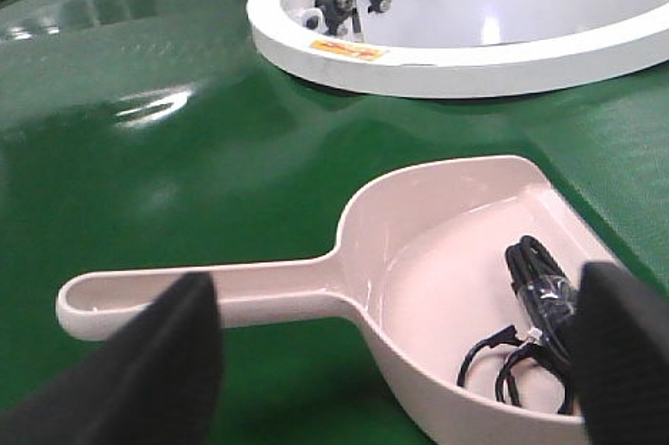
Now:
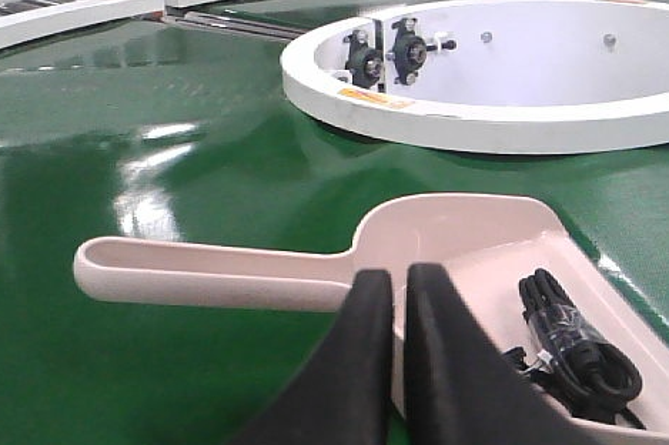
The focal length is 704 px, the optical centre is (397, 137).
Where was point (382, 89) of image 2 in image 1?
[356, 21]
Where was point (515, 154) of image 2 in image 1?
[495, 96]
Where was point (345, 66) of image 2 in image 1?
[315, 3]
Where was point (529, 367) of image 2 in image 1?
[523, 342]
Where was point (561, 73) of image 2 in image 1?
out of view
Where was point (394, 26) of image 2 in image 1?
out of view
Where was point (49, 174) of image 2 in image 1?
[27, 164]
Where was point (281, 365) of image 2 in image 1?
[281, 359]
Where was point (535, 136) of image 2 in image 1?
[513, 76]
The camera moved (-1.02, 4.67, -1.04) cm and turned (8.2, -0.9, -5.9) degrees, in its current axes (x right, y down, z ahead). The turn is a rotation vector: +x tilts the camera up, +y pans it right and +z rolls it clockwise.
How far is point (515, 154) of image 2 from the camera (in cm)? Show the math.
Match in image 1: (495, 96)
Lens distortion: small
With the camera's turn undone = (495, 96) rotated by (-8.2, 0.9, 5.9) degrees = (505, 208)
Disparity in y = 208 - 154 = 54 px
Pixels from centre = 208 - 137 = 71 px
Depth = (focal length · move down - pixels from centre · move ahead) / disparity = (704 · 4.67 - 71 · (-1.04)) / 54 = (3287.68 - (-73.84)) / 54 = 3361.52 / 54 = 62.3 cm
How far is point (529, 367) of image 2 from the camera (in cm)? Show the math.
Match in image 1: (523, 342)
Lens distortion: small
With the camera's turn undone = (523, 342) rotated by (-8.2, 0.9, 5.9) degrees = (513, 471)
Disparity in y = 471 - 367 = 104 px
Pixels from centre = 471 - 137 = 334 px
Depth = (focal length · move down - pixels from centre · move ahead) / disparity = (704 · 4.67 - 334 · (-1.04)) / 104 = (3287.68 - (-347.36)) / 104 = 3635.04 / 104 = 35.0 cm
